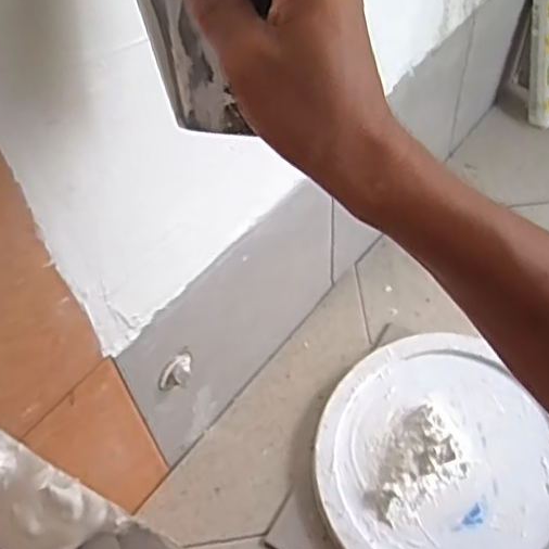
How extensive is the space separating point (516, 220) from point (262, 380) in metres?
0.58

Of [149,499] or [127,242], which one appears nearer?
[127,242]

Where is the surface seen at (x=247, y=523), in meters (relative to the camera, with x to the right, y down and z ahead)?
(-0.024, 0.261, 0.758)

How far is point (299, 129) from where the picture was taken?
282mm

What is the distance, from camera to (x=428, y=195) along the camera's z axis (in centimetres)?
29.4

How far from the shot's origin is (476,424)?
0.78 metres

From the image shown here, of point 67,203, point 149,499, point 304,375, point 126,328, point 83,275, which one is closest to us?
point 67,203

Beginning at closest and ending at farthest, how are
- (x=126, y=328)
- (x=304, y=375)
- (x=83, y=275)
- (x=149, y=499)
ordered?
(x=83, y=275)
(x=126, y=328)
(x=149, y=499)
(x=304, y=375)

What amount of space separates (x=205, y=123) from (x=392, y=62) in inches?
15.60

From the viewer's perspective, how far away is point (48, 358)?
0.51 meters

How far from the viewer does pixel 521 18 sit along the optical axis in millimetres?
1022

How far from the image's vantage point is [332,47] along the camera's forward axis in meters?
0.28

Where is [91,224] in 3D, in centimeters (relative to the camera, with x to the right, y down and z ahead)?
(-11.7, -3.4, 46.9)

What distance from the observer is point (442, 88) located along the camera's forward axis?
876mm

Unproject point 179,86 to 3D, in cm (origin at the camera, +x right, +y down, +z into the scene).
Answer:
(-5.1, -10.4, 38.1)

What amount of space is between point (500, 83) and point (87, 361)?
852 millimetres

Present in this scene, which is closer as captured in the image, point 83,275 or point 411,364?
point 83,275

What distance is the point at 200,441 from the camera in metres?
0.81

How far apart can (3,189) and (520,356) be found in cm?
28.9

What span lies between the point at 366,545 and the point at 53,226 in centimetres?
46.5

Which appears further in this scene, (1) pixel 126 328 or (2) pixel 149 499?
(2) pixel 149 499

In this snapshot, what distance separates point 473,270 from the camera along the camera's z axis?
30.7 cm

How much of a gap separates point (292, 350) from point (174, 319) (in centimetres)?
27.7
